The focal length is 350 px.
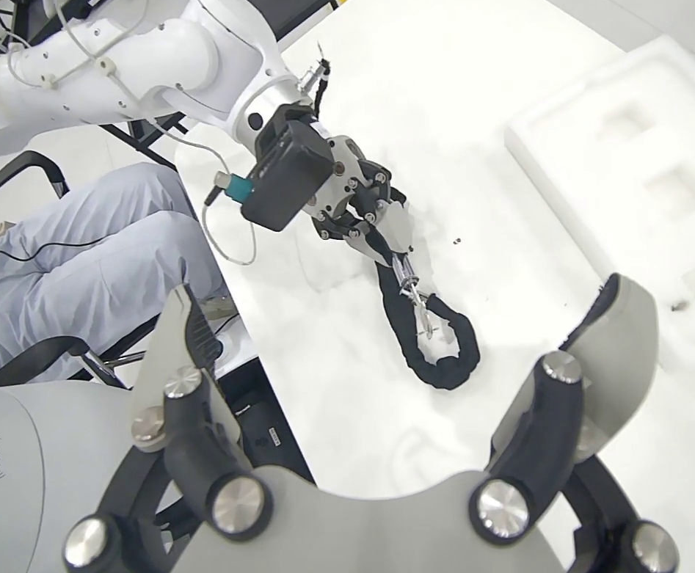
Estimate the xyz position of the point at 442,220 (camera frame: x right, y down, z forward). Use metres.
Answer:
(0.115, -0.082, 0.417)

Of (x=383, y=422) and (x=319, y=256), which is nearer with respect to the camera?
(x=383, y=422)

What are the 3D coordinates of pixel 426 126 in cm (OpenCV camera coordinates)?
(10.4, -21.8, 45.3)

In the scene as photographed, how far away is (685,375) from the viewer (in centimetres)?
29.0

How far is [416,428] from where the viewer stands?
15.00 inches

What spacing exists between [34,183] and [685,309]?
262.7 cm

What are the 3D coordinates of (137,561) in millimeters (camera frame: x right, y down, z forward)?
(-40, 53, 70)

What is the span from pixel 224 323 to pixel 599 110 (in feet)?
2.593

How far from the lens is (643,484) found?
28.8 centimetres

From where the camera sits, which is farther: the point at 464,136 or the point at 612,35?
the point at 612,35

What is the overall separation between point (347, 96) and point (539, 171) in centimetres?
31.4

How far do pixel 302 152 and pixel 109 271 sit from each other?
26.26 inches

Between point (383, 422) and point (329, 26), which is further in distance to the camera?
point (329, 26)

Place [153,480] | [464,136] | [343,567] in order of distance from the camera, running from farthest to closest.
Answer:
[464,136] → [153,480] → [343,567]

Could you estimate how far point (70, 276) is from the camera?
72.2cm

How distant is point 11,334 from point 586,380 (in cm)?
93.9

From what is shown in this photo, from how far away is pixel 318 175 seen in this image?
0.733 ft

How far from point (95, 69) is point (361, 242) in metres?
0.267

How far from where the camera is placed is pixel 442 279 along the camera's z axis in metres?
0.402

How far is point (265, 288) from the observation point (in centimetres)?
49.5

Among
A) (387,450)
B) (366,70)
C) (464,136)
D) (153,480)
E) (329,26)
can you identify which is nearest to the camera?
(153,480)

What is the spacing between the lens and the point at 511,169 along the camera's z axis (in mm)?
396

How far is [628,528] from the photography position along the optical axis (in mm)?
63
